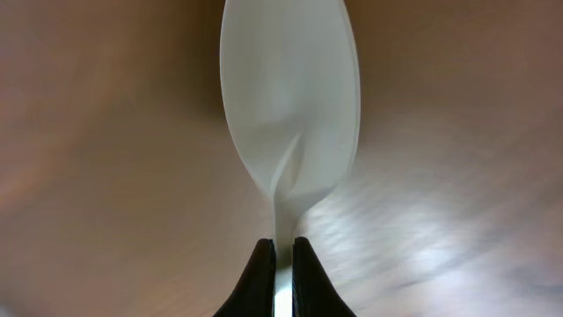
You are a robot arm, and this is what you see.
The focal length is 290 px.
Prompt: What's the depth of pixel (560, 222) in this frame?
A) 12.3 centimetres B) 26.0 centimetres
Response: A

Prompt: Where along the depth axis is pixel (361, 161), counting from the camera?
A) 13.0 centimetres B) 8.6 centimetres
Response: A

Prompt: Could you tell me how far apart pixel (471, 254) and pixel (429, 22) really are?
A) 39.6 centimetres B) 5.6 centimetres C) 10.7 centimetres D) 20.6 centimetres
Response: C

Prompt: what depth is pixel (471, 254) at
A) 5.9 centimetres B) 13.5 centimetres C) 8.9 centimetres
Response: B

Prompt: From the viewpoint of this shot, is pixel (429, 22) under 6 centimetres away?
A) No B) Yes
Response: A

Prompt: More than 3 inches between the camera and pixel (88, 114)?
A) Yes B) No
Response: A

